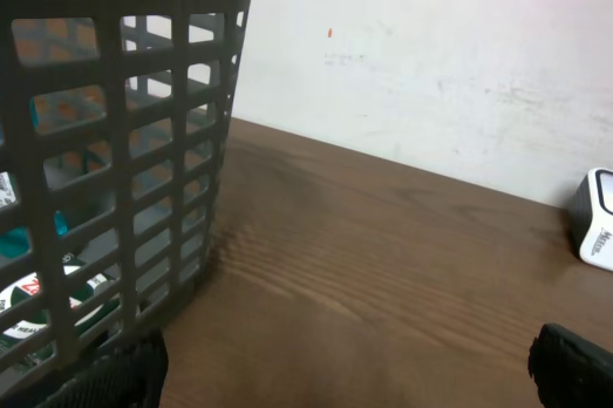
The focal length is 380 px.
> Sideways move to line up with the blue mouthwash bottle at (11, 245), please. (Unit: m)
0.240 left
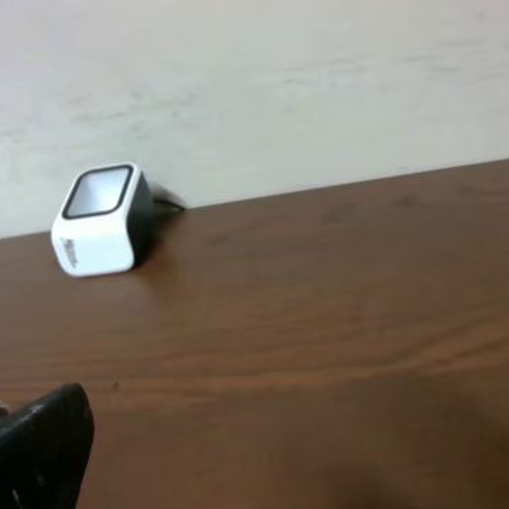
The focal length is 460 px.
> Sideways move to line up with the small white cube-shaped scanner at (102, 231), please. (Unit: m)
0.223 left
